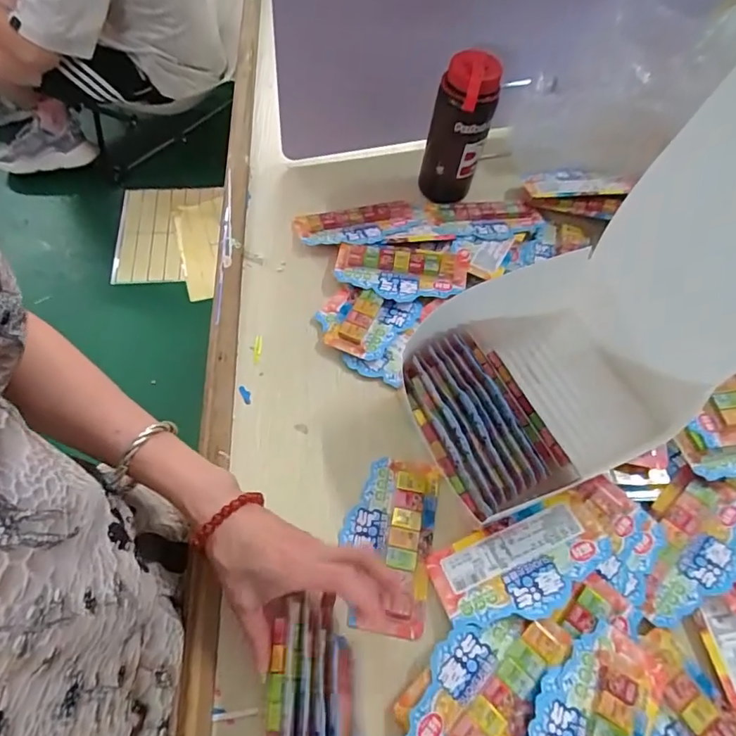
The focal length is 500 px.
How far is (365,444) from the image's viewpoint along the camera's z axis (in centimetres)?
47.6

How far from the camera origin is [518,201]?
2.048 feet

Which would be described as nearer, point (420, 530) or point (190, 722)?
point (190, 722)

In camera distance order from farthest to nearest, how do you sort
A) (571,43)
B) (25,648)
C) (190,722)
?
(571,43), (190,722), (25,648)

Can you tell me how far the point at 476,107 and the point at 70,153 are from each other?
1385 mm

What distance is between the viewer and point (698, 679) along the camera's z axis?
0.391 meters

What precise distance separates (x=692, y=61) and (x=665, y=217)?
316 millimetres

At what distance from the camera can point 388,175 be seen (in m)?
0.650

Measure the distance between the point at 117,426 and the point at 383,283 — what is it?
302mm

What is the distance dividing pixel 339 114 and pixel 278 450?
1.451 feet

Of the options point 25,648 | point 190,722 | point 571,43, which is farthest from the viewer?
point 571,43

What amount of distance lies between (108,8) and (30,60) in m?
0.224

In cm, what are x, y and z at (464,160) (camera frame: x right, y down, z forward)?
(11.2, -24.0, 57.1)

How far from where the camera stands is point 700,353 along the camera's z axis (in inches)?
19.39

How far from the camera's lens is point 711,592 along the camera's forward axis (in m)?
0.411

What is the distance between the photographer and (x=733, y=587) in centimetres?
41.0

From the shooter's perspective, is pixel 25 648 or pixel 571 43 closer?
pixel 25 648

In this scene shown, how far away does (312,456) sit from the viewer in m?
0.471

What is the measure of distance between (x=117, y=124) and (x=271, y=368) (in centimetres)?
131.2

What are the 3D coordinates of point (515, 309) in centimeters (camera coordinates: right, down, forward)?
(14.0, -5.6, 47.1)

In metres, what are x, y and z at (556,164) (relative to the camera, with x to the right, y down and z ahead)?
(0.266, -0.288, 0.700)

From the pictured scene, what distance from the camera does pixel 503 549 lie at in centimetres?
41.9

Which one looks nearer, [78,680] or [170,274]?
[78,680]
